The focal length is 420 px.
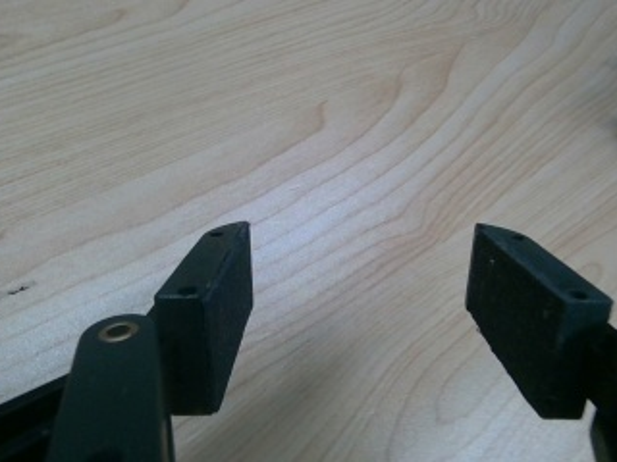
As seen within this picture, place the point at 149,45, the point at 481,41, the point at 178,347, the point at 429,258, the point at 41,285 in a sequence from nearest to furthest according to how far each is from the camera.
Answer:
the point at 178,347
the point at 41,285
the point at 429,258
the point at 149,45
the point at 481,41

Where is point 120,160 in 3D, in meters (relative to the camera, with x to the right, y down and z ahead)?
(-0.071, -0.026, 0.159)

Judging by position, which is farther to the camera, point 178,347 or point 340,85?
point 340,85

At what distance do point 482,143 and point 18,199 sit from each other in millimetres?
194

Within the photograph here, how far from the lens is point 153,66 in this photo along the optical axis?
0.615ft

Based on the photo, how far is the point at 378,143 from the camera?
18.8 cm

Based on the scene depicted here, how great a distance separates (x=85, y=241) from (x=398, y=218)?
0.114 m

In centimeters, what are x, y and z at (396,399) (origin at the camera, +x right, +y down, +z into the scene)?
(2.8, 5.4, 13.2)

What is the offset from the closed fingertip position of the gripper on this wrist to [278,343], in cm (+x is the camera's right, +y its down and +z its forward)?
(-2.2, 2.8, 2.1)

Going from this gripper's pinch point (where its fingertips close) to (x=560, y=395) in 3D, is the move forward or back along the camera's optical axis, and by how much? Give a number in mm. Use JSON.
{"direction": "back", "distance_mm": 42}

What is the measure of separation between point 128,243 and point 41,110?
0.231 ft

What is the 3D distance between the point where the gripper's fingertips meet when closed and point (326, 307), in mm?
36

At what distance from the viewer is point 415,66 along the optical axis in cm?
22.3

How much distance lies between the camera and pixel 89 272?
5.32 inches

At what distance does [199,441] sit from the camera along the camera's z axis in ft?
0.382

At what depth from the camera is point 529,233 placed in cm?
17.6

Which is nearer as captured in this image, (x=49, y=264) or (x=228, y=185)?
(x=49, y=264)

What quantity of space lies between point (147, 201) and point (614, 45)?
31.6 centimetres

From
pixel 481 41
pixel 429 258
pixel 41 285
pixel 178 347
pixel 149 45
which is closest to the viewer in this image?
pixel 178 347

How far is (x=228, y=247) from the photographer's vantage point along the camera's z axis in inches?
3.48

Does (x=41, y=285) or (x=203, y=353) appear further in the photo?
(x=41, y=285)

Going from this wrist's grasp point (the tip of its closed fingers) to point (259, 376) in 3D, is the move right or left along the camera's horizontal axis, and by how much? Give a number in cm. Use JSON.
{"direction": "left", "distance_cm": 2.8}

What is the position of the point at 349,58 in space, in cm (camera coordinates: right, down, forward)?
(2.2, -8.9, 21.6)

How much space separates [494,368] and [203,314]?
0.376 feet

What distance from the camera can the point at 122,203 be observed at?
5.90 inches

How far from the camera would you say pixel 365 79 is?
0.685 ft

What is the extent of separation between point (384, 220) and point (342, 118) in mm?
56
